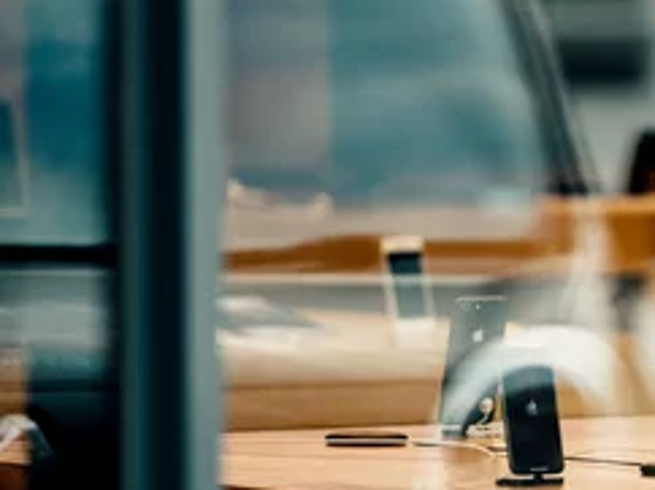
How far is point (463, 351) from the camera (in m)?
8.43
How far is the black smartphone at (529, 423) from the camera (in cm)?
743.7
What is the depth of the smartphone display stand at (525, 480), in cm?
719.5
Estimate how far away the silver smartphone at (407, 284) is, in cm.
1047.7
